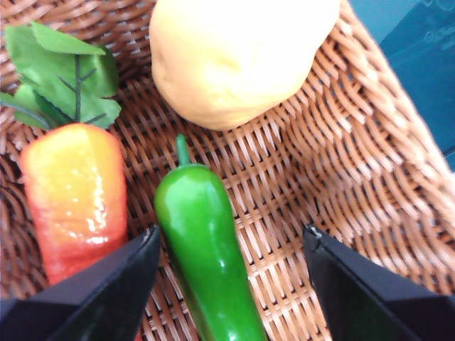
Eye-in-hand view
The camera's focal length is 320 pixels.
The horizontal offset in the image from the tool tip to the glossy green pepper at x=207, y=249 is 1.0 centimetres left.
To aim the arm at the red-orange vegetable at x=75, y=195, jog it 6.0 centimetres left and 2.0 centimetres up.
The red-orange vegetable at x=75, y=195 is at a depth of 12.3 centimetres.
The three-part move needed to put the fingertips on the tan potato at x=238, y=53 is 0.2 centimetres right, 7.1 centimetres up and 0.2 centimetres forward.
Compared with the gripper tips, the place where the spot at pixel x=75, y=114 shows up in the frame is higher.
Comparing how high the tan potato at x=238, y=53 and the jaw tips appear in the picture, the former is higher.
